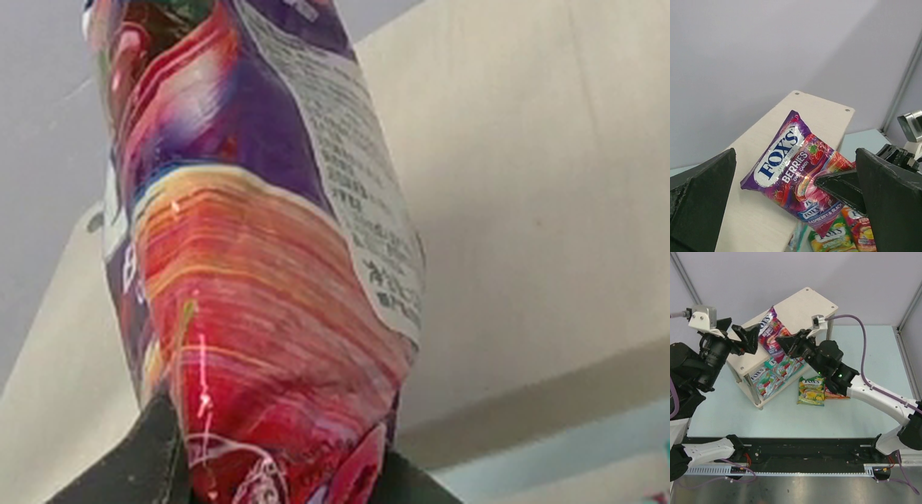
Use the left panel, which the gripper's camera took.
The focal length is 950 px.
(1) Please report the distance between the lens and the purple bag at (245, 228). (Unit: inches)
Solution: 4.2
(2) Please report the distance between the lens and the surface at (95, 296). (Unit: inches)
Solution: 14.3
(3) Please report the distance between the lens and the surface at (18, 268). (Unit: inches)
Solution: 26.2
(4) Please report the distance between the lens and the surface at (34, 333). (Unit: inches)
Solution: 14.9
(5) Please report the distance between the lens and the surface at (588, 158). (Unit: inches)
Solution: 9.0
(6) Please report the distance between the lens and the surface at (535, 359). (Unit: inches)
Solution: 7.7
